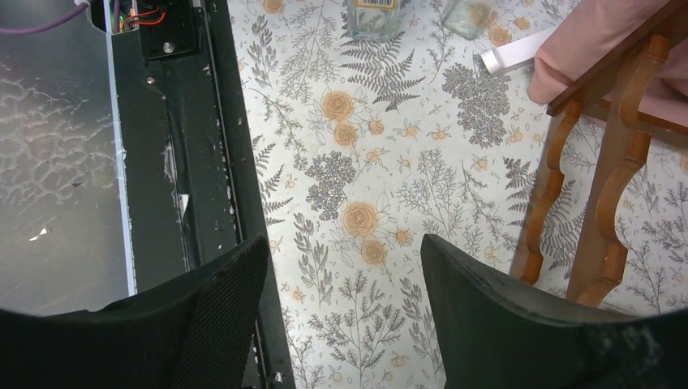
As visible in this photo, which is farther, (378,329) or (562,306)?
(378,329)

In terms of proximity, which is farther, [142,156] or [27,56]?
[27,56]

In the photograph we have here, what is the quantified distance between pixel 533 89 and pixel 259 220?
0.37 meters

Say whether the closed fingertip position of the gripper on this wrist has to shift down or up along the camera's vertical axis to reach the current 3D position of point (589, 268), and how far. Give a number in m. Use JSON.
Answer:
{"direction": "down", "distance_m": 0.035}

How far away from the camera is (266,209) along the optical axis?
41.3 cm

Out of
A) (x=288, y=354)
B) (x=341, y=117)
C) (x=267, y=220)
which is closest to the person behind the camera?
(x=288, y=354)

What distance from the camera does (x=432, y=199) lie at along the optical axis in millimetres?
416

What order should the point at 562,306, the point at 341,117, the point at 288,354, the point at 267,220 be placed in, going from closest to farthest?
the point at 562,306, the point at 288,354, the point at 267,220, the point at 341,117

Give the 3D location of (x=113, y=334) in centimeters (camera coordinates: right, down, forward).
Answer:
(-3.4, 2.0, 5.1)

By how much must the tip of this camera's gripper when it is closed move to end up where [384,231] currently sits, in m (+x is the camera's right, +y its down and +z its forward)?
(0.044, 0.020, 0.258)

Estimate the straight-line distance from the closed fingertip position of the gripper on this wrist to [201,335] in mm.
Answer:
77

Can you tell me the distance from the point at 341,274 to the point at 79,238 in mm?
306

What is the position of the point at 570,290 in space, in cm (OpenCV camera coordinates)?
(17.8, 7.3, 27.7)

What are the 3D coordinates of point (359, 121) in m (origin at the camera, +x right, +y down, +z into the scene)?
(0.014, -0.095, 0.438)

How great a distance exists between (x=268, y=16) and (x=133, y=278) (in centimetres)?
37.1

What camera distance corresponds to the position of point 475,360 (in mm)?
90

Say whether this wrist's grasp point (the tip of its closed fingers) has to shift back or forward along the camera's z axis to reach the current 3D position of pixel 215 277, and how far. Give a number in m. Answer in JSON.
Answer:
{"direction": "back", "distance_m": 0.055}

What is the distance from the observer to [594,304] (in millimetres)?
261

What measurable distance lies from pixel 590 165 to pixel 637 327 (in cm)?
46.8

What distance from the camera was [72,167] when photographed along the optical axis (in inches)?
16.53

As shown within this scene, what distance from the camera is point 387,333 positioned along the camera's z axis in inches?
15.06

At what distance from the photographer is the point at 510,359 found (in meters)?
0.07

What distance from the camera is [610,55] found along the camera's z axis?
0.34 metres

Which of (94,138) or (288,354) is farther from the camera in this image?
(94,138)

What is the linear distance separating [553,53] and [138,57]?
50.7 cm

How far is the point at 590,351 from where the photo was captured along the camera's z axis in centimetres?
5.0

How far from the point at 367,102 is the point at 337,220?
0.511 ft
